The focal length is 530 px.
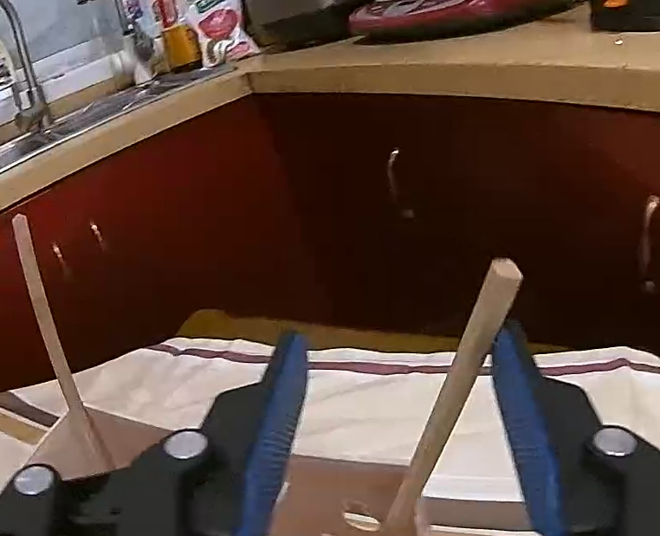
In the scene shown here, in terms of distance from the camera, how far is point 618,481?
0.068 meters

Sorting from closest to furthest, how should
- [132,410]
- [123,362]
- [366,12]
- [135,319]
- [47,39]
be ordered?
[132,410] → [123,362] → [366,12] → [135,319] → [47,39]

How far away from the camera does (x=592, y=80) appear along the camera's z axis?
405 mm

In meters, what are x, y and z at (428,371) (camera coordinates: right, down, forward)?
(0.081, 0.089, 0.440)

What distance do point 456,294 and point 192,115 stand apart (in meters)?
0.505

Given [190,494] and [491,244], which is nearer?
[190,494]

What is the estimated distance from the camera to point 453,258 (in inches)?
27.53

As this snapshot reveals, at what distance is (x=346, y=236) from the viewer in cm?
89.9

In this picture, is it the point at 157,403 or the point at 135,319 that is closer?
the point at 157,403

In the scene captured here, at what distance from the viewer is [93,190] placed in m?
0.761

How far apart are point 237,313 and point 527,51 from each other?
2.235 ft

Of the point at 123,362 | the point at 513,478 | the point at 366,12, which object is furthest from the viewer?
the point at 366,12

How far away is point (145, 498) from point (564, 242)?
0.543 metres

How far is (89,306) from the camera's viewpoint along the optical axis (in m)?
0.795

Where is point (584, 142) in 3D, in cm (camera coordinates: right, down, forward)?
(23.9, -11.6, 45.1)

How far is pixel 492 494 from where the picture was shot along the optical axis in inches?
12.31

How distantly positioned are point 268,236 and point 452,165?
462 millimetres

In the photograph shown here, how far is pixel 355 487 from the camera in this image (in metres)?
0.193

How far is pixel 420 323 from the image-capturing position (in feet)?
2.766

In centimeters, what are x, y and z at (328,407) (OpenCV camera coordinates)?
(-0.3, 11.7, 43.6)

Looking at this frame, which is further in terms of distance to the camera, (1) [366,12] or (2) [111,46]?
(2) [111,46]

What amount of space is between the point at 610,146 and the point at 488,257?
24.1 centimetres

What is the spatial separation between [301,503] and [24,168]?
2.305 ft
